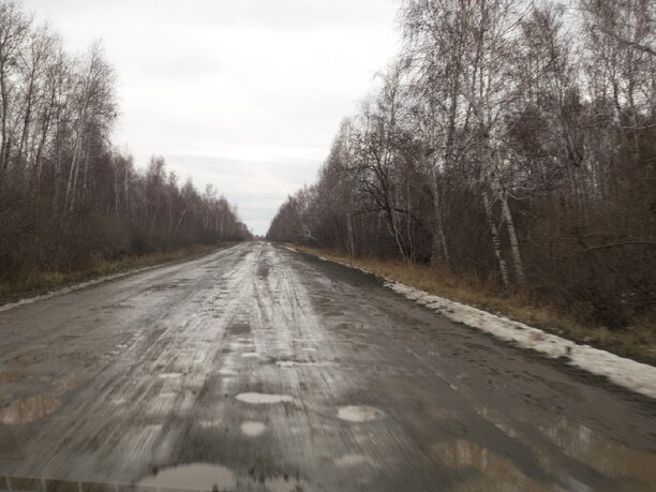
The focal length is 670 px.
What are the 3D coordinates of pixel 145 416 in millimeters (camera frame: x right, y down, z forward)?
(-1639, 1505, 6032)

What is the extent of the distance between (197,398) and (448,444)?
2583 millimetres

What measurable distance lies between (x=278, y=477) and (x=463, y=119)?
18924mm

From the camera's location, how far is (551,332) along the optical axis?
1213cm

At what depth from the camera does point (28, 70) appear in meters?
30.2

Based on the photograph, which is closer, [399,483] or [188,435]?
[399,483]

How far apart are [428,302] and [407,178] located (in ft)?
55.0

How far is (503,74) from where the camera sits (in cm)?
2024

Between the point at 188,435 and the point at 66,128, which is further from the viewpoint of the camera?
the point at 66,128

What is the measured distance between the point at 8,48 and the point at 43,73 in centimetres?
468

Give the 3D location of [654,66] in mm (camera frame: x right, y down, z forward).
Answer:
(9960, -5536, 20948)

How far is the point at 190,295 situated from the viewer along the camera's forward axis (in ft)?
58.8

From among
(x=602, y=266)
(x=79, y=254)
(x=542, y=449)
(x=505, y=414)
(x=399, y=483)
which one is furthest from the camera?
(x=79, y=254)

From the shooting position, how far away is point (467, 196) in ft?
78.2

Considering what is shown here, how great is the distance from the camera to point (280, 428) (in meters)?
5.83

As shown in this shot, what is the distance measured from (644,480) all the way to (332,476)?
2.12 metres

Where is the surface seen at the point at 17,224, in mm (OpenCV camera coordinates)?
(-9946, -692, 20884)

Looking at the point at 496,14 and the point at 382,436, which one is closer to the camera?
the point at 382,436

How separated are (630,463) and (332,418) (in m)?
2.37

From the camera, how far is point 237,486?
4432 millimetres

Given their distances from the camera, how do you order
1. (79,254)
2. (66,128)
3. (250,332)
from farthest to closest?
(66,128)
(79,254)
(250,332)

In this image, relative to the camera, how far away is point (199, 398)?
22.3 ft

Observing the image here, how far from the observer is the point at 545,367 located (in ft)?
29.7
